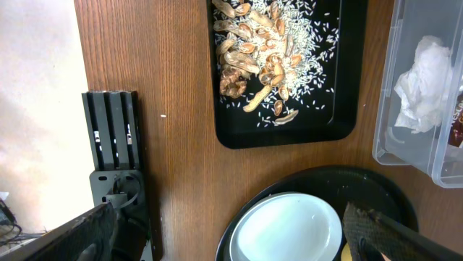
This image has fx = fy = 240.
Query: the shallow black tray near (341, 184) less than 630 millimetres from the end effector fingertips
Write 1 for yes and 0 for no.
Result: 1
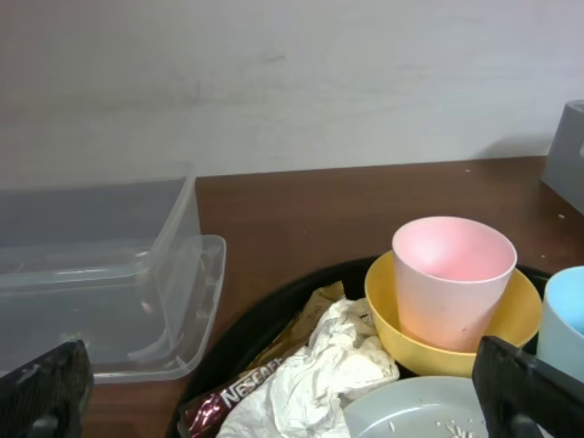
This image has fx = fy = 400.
Query: the shallow black tray near (258, 326) less than 450 millimetres from the end effector fingertips
Write 1 for yes and 0 for no.
Result: 1
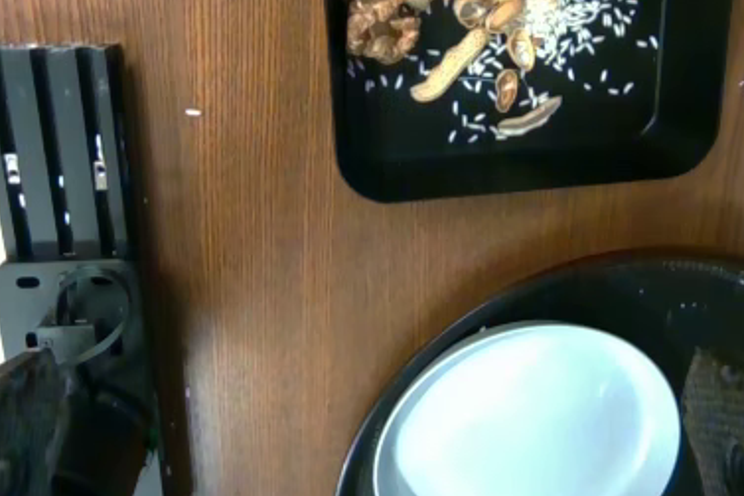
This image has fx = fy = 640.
Query: the shallow black tray near (640, 135) less than 210 millimetres from the end effector fingertips
Write 1 for yes and 0 for no.
Result: 0
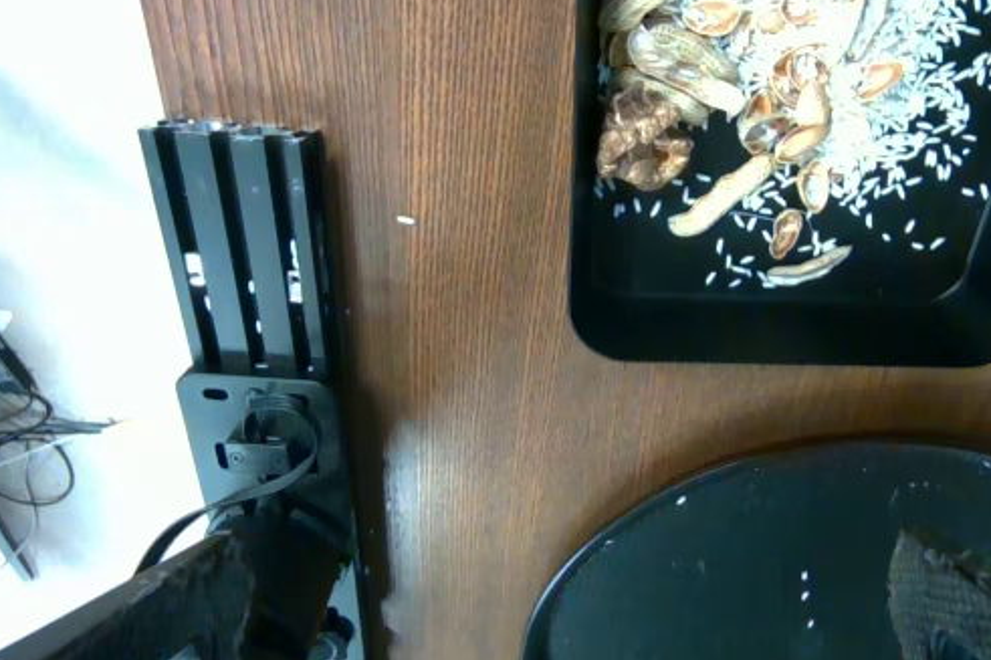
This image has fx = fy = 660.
Query: the shallow black tray near (945, 309) less than 600 millimetres from the end effector fingertips
Write 1 for yes and 0 for no.
Result: 1
